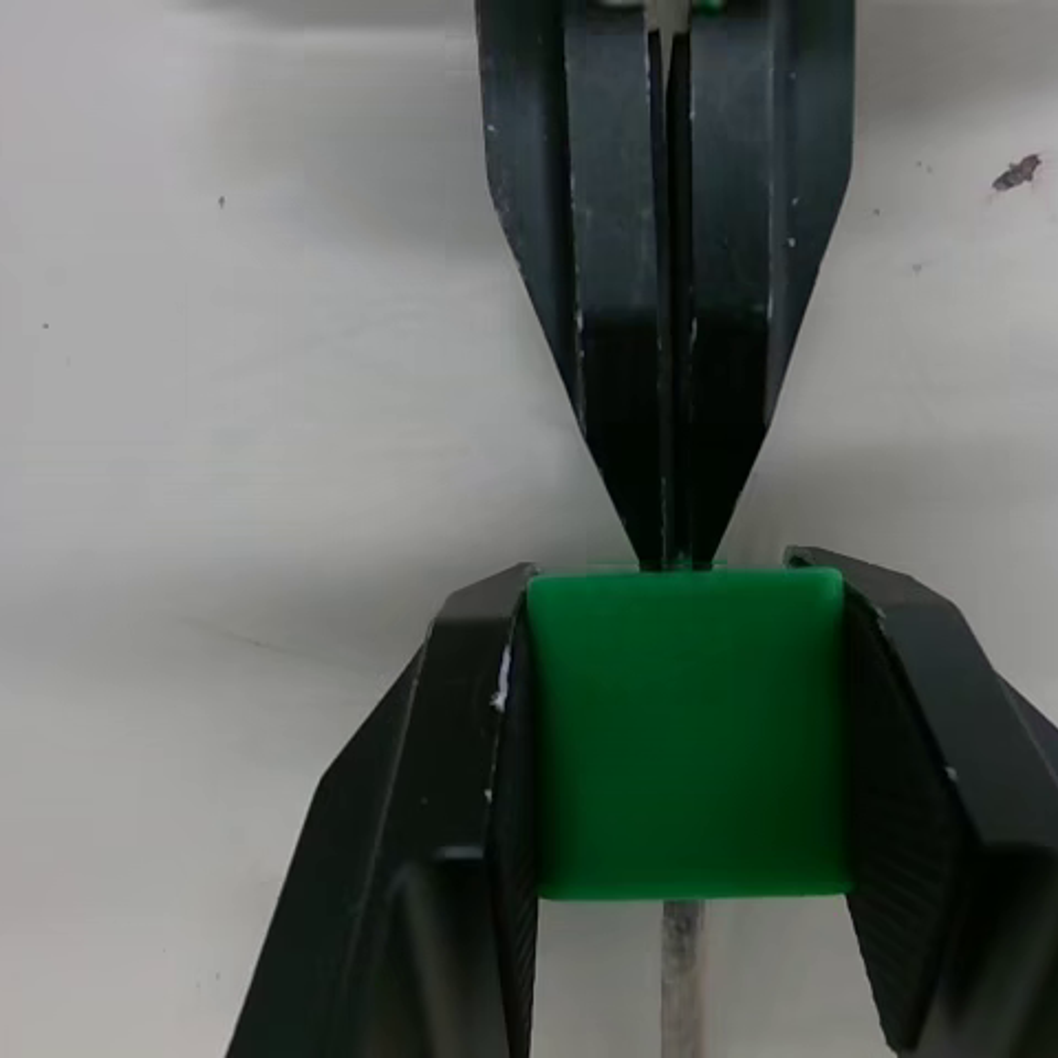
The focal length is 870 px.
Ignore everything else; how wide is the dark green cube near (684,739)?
0.027 m.
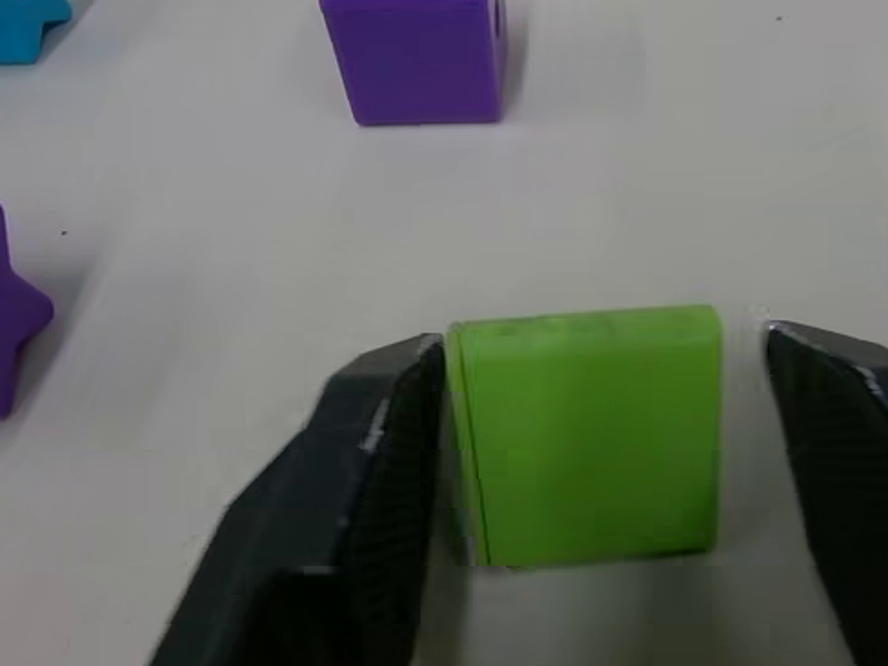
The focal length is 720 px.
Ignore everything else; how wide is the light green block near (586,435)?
0.033 m.
